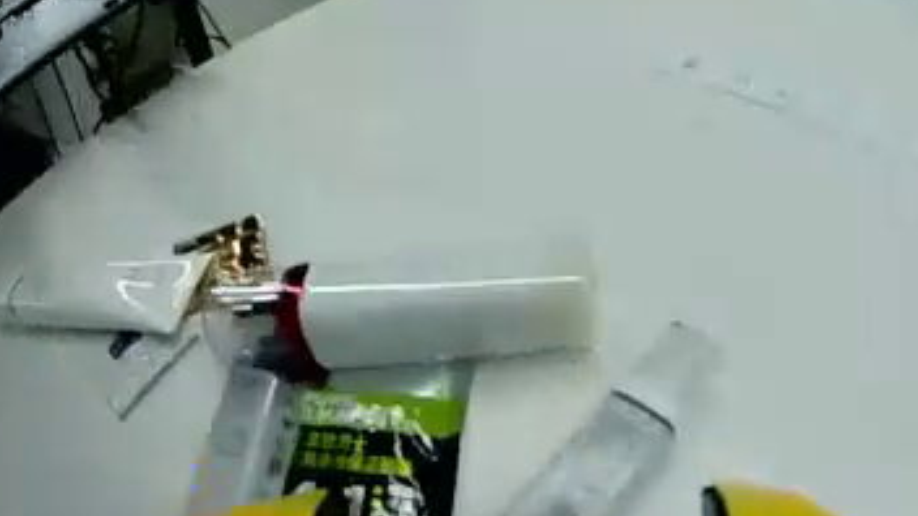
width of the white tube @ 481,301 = 4.4 cm
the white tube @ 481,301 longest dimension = 11.4 cm
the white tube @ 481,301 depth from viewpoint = 20.7 cm
